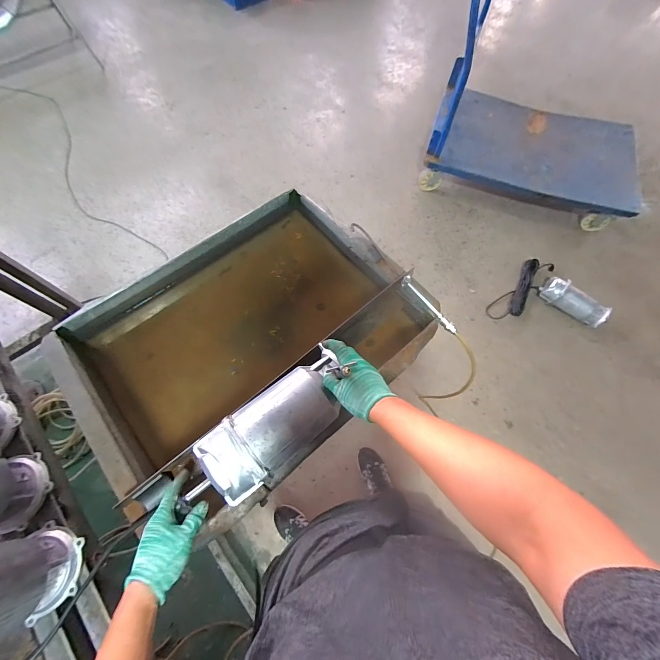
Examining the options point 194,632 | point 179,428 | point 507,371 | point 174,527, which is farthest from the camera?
point 507,371

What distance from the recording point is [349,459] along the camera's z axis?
4.513ft

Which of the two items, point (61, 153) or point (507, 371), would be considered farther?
point (61, 153)

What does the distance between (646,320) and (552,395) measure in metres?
0.773

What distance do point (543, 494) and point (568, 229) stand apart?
2.124 meters

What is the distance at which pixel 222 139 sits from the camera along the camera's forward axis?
2.014 metres

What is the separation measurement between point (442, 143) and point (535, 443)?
61.90 inches

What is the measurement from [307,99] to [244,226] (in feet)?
6.293

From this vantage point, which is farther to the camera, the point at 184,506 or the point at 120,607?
the point at 184,506

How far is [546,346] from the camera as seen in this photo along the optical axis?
5.152 ft

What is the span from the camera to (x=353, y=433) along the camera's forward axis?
4.579 feet

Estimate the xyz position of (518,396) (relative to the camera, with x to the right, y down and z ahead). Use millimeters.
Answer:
(897, 317, 1448)

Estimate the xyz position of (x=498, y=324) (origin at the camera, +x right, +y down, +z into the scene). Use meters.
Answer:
(0.879, -0.027, 1.594)

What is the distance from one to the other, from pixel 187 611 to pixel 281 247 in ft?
4.597

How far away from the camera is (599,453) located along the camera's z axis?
54.96 inches

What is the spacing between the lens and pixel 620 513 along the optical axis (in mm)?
1306

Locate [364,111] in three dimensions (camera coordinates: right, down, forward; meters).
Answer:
(0.261, -1.671, 2.332)

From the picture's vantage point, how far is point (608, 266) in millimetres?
1737

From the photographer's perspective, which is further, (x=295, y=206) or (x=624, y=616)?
(x=295, y=206)

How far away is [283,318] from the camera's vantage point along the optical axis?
90.7 cm

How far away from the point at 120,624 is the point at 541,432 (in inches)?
63.12

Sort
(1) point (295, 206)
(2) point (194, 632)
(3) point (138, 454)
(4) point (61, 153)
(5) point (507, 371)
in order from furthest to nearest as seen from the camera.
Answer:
(4) point (61, 153)
(5) point (507, 371)
(2) point (194, 632)
(1) point (295, 206)
(3) point (138, 454)

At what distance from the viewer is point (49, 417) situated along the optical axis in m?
1.371
